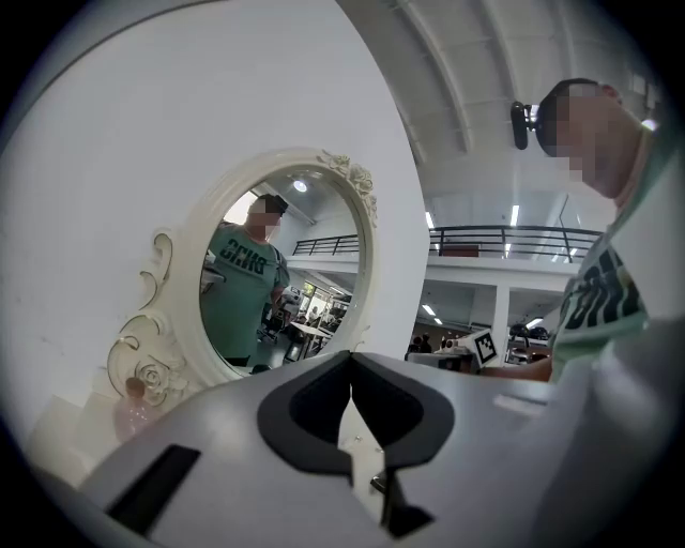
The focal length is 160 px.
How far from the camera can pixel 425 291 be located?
12.418 ft

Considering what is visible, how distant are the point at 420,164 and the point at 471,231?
2.501 meters

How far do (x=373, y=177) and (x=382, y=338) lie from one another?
0.678 meters

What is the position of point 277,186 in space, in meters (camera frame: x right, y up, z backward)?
(-0.152, 0.196, -0.326)

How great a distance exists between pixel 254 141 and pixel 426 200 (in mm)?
5498

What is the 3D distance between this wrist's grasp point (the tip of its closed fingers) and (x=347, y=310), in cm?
43.8

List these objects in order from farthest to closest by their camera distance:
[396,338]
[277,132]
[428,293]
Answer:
[428,293]
[396,338]
[277,132]

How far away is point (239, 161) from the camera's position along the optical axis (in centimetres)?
22.8

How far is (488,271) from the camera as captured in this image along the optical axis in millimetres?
2210

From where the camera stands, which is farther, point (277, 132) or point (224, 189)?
point (277, 132)

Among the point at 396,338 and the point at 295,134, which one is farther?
the point at 396,338

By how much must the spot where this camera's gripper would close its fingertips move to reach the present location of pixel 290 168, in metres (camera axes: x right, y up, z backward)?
(-0.127, 0.282, -0.199)

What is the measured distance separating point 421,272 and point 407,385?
1200mm

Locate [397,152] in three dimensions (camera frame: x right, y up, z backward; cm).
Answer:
(28.9, 66.0, -74.3)

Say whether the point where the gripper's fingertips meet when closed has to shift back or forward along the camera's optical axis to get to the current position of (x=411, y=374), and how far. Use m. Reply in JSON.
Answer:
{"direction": "back", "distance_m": 0.037}

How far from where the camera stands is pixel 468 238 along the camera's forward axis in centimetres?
291.6

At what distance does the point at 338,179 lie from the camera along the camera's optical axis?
42.5 cm

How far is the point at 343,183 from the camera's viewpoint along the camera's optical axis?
1.450ft

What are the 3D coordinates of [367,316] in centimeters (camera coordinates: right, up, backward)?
(8.1, -15.5, -56.2)

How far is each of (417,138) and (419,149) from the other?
11.82 inches

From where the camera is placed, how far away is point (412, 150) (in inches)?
145.13

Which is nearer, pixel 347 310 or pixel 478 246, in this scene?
pixel 347 310

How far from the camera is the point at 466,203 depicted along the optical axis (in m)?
3.954

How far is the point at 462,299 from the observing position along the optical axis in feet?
10.562

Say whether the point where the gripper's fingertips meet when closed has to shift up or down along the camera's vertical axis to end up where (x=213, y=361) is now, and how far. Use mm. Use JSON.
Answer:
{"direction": "down", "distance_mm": 103}

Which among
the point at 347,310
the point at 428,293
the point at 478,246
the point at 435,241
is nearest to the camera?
the point at 347,310

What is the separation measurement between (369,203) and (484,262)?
2.954 meters
